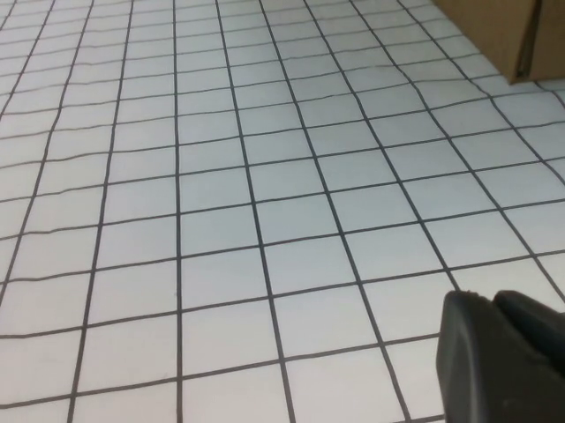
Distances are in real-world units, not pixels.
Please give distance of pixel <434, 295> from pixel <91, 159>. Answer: 9.9 inches
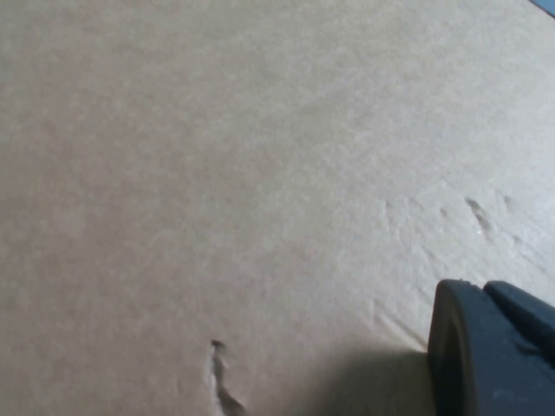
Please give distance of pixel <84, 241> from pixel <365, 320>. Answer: 2.7 inches
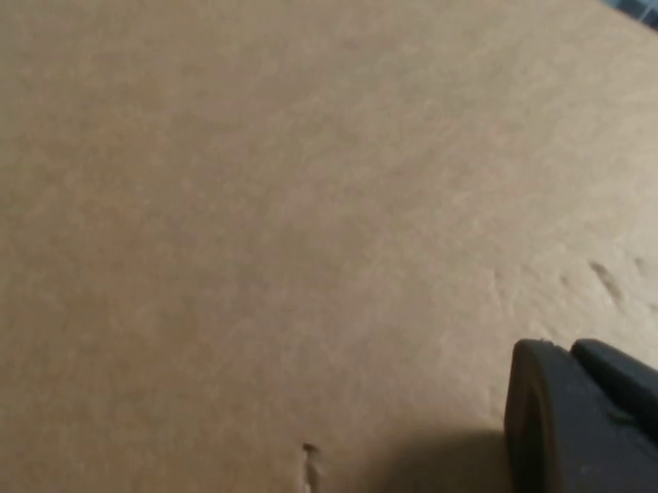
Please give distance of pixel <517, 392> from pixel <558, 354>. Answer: 0.4 inches
